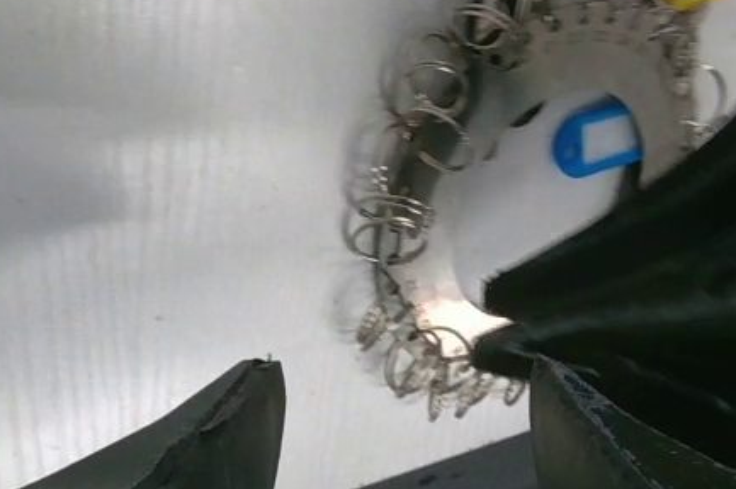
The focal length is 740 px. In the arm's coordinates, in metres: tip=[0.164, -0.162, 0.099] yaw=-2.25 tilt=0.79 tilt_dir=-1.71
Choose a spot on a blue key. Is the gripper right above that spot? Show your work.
Blue key: pixel (595, 141)
Spot straight below the gripper: (221, 239)
Error right in the picture ≈ 0.137 m
Error up in the picture ≈ 0.002 m
Picture right, in the arm's axes = (cos(yaw), sin(yaw)) = (cos(-2.25), sin(-2.25)) = (-0.628, -0.778)
Picture up, in the arm's axes = (-sin(yaw), cos(yaw)) = (0.778, -0.628)
Move = error right × picture right + error up × picture up = 0.137 × (-0.628, -0.778) + 0.002 × (0.778, -0.628) = (-0.084, -0.108) m
Target = tip + move = (0.164, -0.162) + (-0.084, -0.108) = (0.080, -0.270) m
Length of the move = √((-0.084)² + (-0.108)²) = 0.137 m
Lined up (within 0.02 m)? 0.137 ≥ 0.02, so no
